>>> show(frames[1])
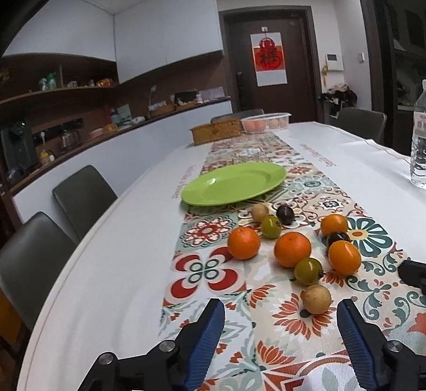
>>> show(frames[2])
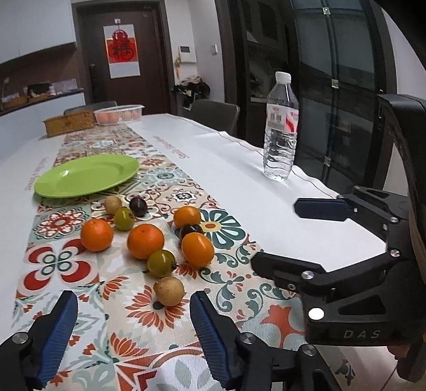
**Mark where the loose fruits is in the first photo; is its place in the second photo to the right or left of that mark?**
left

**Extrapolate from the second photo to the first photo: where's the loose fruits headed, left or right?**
right

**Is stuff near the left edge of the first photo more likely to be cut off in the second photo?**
yes

